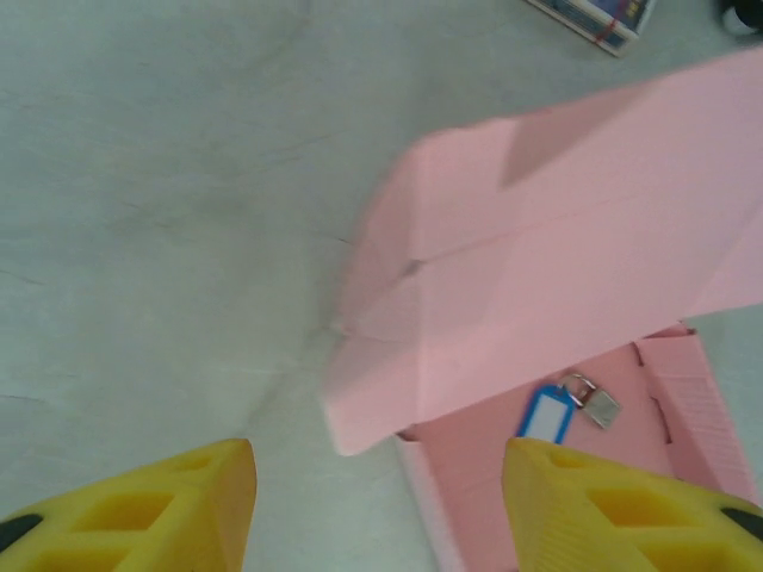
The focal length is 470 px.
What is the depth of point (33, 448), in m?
0.212
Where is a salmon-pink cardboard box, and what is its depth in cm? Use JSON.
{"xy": [539, 244], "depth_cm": 13.8}
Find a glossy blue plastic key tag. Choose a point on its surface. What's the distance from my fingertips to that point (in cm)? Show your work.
Where the fingertips would meet: at (378, 464), depth: about 9.3 cm
Glossy blue plastic key tag: at (550, 411), depth: about 24.7 cm
Forward = object depth - fingertip depth = 24.7 - 9.3 = 15.4 cm
Right of the fingertips: about 9.2 cm
Down from the fingertips: about 3.1 cm
Straight-line distance = sqrt(forward^2 + right^2 + down^2) = sqrt(15.4^2 + 9.2^2 + 3.1^2) = 18.2 cm
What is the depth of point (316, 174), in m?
0.248
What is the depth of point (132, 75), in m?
0.239
